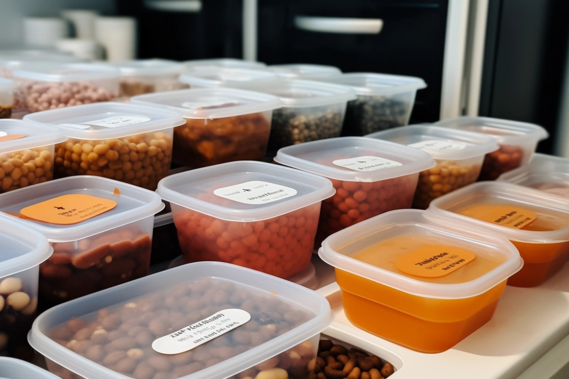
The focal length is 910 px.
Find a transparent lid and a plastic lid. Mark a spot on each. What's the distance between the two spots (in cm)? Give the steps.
Transparent lid: at (430, 243), depth ≈ 72.4 cm
Plastic lid: at (248, 186), depth ≈ 73.9 cm
Gap in the image plane ≈ 15.2 cm
Depth gap = 73.9 - 72.4 = 1.5 cm
Total distance = √(gap in the image plane² + depth gap²) = √(15.2² + 1.5²) = 15.3 cm
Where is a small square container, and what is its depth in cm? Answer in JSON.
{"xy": [247, 214], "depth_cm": 68.3}
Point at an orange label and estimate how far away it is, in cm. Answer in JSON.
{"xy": [68, 209], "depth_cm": 67.3}
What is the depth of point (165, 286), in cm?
65.9
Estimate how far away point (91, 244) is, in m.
0.65
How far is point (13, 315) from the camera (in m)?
0.60
